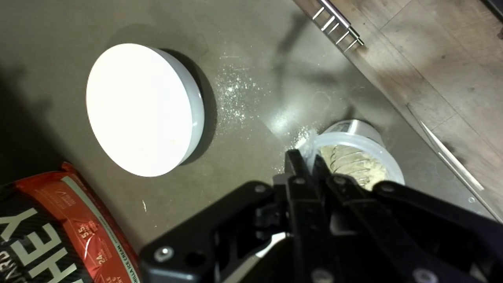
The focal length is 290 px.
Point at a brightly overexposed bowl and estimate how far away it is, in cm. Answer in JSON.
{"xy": [144, 99], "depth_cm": 37.1}
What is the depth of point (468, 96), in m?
1.03
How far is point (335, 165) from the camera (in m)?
0.30
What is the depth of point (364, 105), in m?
0.32
